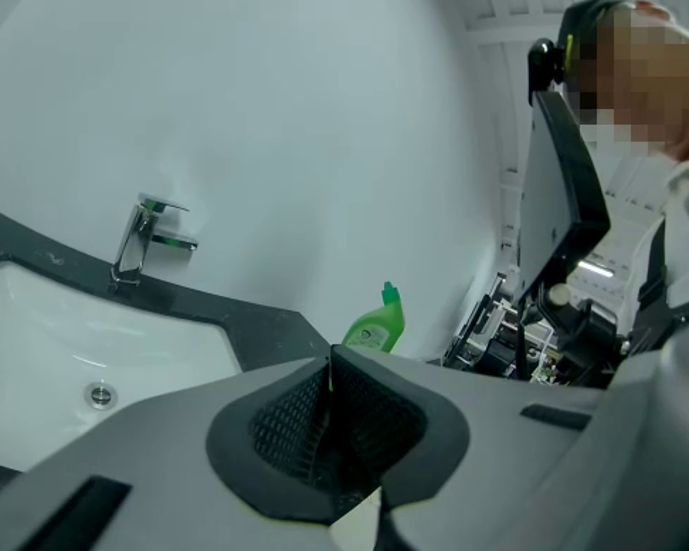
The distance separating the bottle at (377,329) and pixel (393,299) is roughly 2in.
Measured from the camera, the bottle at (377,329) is 15in away.
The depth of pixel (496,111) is 54in.
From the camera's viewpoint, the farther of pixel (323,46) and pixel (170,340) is pixel (323,46).
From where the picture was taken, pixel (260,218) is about 20in away.
